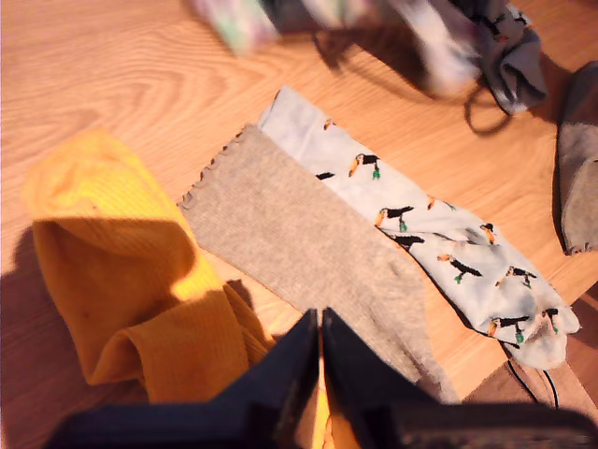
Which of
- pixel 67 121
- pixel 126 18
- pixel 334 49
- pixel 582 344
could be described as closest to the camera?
pixel 67 121

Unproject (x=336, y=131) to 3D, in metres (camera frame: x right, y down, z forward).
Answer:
(0.022, -0.070, 0.300)

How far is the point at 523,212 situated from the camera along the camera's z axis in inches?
14.04

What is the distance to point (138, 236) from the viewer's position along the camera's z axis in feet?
0.736

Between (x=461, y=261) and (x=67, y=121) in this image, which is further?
(x=461, y=261)

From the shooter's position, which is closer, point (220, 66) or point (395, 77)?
point (220, 66)

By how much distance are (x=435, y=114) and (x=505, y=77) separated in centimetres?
7.9

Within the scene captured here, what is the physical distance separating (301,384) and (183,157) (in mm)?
214

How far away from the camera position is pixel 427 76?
1.213ft

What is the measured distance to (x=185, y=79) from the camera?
294mm

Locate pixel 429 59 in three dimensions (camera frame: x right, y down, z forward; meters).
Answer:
(0.100, -0.138, 0.343)

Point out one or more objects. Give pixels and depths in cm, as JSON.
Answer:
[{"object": "yellow socks", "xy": [122, 271], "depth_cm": 22.1}, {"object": "toucan sock", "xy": [439, 243], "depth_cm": 30.9}, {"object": "grey sock", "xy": [299, 253], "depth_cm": 26.3}]

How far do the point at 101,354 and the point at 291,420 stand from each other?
0.156 metres

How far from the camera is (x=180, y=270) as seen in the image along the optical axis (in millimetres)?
228

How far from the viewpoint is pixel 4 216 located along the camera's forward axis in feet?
0.765

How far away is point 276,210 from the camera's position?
27.0cm

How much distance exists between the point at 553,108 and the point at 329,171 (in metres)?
0.263

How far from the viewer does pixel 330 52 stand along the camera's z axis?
13.53 inches
